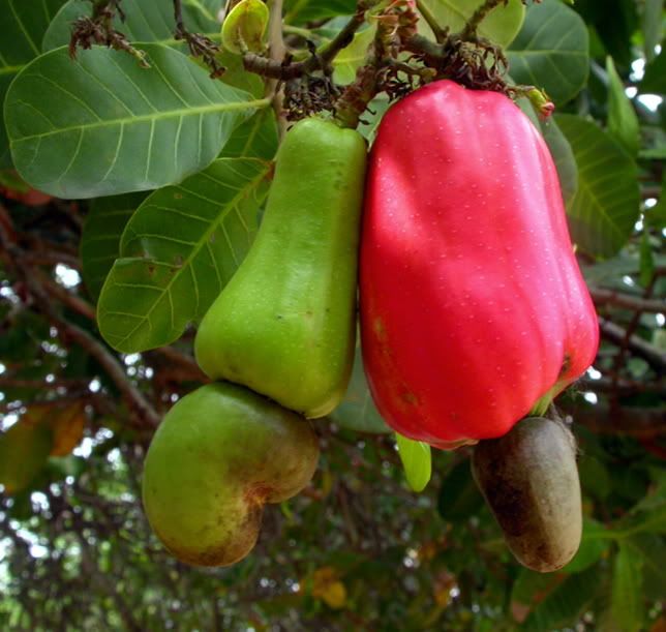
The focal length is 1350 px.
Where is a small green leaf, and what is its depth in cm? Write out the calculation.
Position in the image: (180, 253)
Opposite edges: (112, 344), (252, 158)
Span in pixels = √((252 - 112)² + (344 - 158)²) = 233 px
Physical span ≈ 6.1 cm
Distance from the camera = focal length × physical span / span in pixels = 1350 × 6.1 / 233 = 35.3 cm
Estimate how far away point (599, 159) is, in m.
0.519
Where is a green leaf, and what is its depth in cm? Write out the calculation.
Position in the image: (117, 121)
Opposite edges: (7, 129), (253, 111)
Span in pixels = √((253 - 7)² + (129 - 111)²) = 247 px
Physical span ≈ 6.0 cm
Distance from the camera = focal length × physical span / span in pixels = 1350 × 6.0 / 247 = 32.8 cm
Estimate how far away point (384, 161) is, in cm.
30.9
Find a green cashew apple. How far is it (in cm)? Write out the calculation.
Position in the image: (296, 279)
Opposite edges: (269, 395), (333, 122)
Span in pixels = √((333 - 269)² + (395 - 122)²) = 280 px
Physical span ≈ 6.3 cm
Distance from the camera = focal length × physical span / span in pixels = 1350 × 6.3 / 280 = 30.4 cm
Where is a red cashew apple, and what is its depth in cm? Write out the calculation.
Position in the image: (468, 270)
Opposite edges: (453, 84), (478, 438)
Span in pixels = √((478 - 453)² + (438 - 84)²) = 355 px
Physical span ≈ 7.6 cm
Distance from the camera = focal length × physical span / span in pixels = 1350 × 7.6 / 355 = 28.9 cm
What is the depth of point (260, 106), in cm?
36.4
